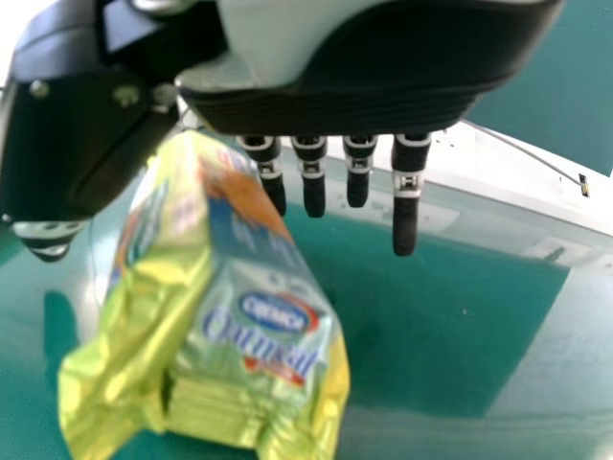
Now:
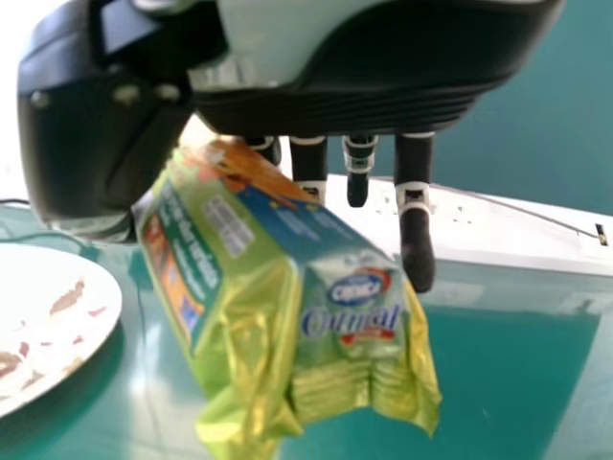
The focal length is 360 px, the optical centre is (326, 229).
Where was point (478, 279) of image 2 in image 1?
[457, 200]
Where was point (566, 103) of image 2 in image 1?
[568, 48]
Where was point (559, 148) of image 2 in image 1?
[555, 90]
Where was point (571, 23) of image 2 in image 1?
out of view
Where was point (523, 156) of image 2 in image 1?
[517, 91]
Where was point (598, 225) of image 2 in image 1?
[581, 175]
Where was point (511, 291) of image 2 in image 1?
[491, 216]
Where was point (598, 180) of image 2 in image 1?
[588, 132]
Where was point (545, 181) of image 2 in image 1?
[535, 121]
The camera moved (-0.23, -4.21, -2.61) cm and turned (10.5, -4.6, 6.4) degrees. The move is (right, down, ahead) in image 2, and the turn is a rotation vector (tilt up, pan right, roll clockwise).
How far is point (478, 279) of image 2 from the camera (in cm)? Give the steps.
In image 1: (457, 200)
Lens distortion: too large to triangulate
Estimated depth: about 43.7 cm
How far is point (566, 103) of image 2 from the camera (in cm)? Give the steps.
In image 1: (568, 48)
Lens distortion: too large to triangulate
Estimated depth: about 53.9 cm
